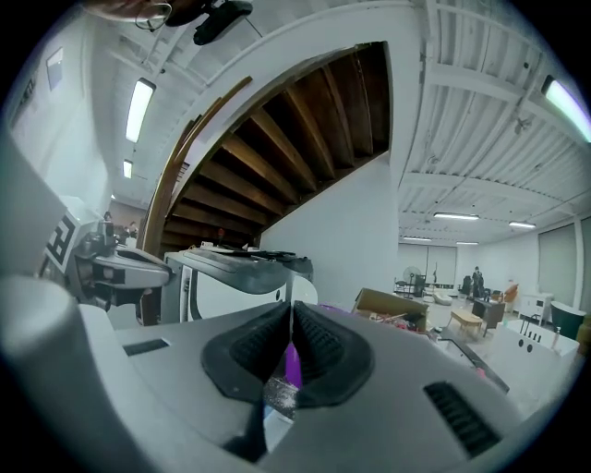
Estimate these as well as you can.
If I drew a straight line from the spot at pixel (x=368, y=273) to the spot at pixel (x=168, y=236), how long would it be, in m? Around 2.430 metres.
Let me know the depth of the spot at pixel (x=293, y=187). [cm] Around 162.6 centimetres.
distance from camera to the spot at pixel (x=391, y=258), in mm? Around 1511 millimetres.
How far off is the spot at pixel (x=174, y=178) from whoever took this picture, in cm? Around 104.9 centimetres.
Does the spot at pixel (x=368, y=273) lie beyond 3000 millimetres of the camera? No.
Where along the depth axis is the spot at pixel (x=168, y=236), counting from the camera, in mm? Around 1274 millimetres.
